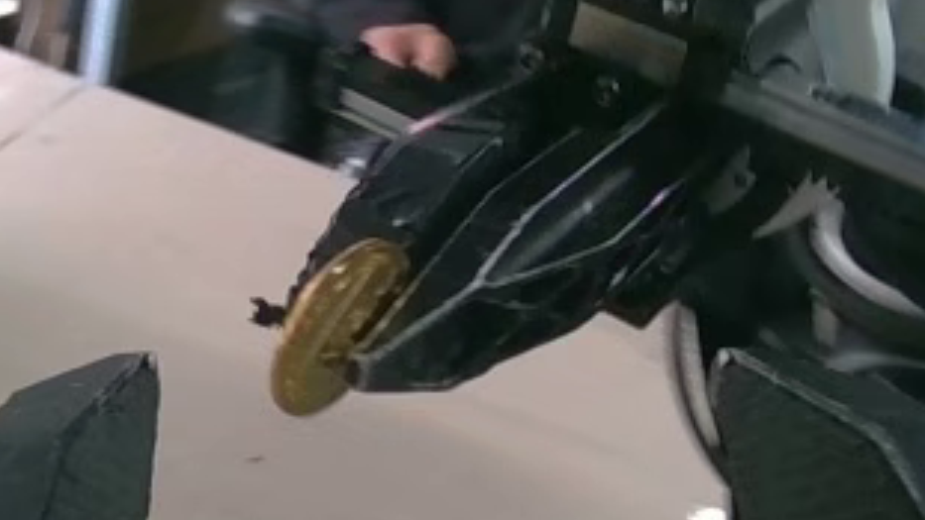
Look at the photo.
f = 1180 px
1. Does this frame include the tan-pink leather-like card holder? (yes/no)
No
2. Give a pixel on a coin, and its distance along the optical axis in m. If it isn't there, say "unknown".
(x=337, y=328), 0.146 metres
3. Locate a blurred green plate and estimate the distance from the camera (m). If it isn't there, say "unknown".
unknown
